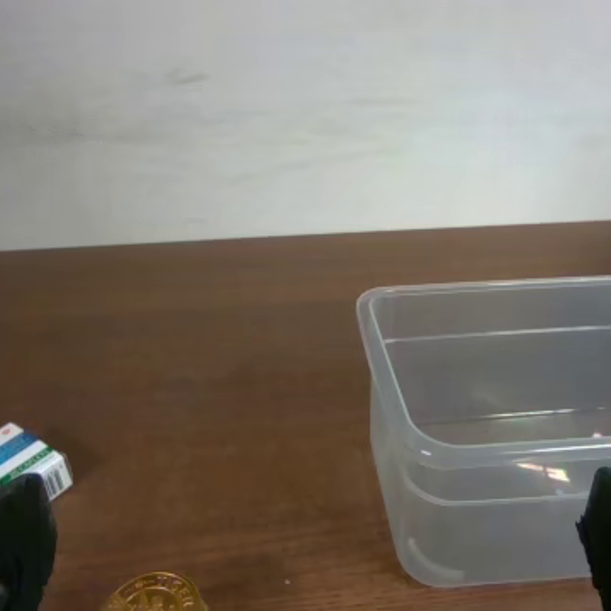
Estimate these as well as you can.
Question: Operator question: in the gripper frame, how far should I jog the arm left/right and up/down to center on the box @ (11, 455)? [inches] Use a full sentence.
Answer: Move the gripper 7 in to the left and 5 in down.

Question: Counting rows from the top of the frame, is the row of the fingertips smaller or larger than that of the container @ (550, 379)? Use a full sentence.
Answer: The row number is larger for the fingertips.

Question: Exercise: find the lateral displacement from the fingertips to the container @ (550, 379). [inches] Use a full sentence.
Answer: Compared with the fingertips, the container @ (550, 379) sits off to the side by 6 in to the right.

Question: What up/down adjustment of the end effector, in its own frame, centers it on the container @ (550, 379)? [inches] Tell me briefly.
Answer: You'd move 5 in down.

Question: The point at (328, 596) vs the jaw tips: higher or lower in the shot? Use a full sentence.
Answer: In the shot, the point at (328, 596) appears lower than the jaw tips.

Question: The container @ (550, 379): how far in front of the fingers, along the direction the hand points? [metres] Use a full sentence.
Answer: To be level with the container @ (550, 379), the gripper must still advance 0.22 m.

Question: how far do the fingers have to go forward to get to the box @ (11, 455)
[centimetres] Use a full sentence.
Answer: Only counting the approach direction, the box @ (11, 455) is forward of the fingertip plane by 16 cm.

